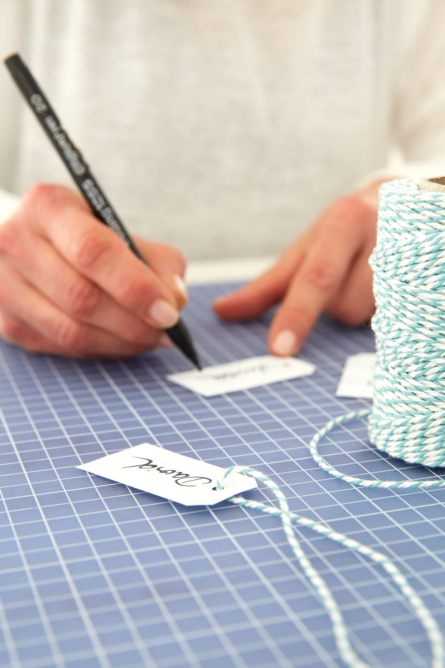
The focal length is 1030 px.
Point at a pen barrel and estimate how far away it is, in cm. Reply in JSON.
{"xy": [67, 150], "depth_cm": 38.3}
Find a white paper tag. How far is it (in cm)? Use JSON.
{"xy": [168, 475], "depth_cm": 29.4}
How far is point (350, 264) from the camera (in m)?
0.417
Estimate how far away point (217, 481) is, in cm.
28.9
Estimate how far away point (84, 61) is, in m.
0.537
